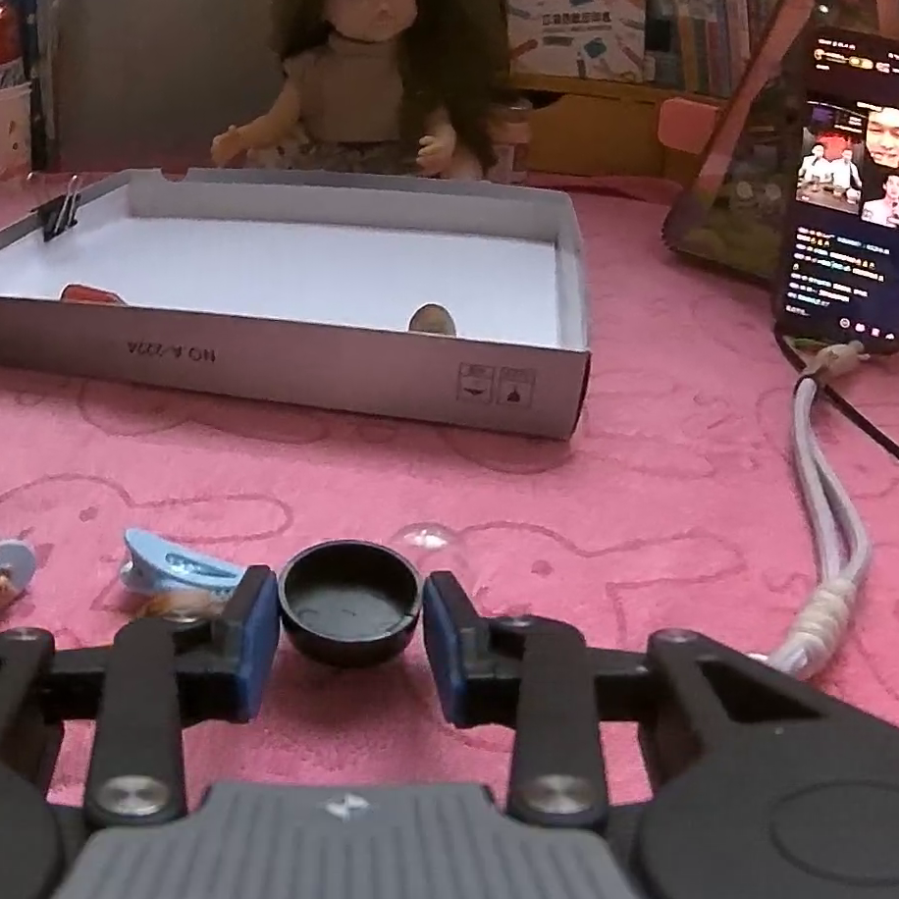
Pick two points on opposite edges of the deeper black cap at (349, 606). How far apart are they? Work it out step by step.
Physical size ≈ 2.9 cm
Edges: (349, 540), (349, 667)
Size in pixels = 667 − 540 = 127 px
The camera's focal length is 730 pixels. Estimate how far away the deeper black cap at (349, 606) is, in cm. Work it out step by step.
Distance from the camera = focal length × physical size ÷ size in pixels = 730 × 2.9 ÷ 127 = 16.7 cm
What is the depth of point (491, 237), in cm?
43.9
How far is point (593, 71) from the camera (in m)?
0.541
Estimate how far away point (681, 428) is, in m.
0.262
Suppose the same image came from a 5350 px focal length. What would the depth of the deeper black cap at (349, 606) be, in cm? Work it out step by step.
Distance from the camera = focal length × physical size ÷ size in pixels = 5350 × 2.9 ÷ 127 = 122.2 cm
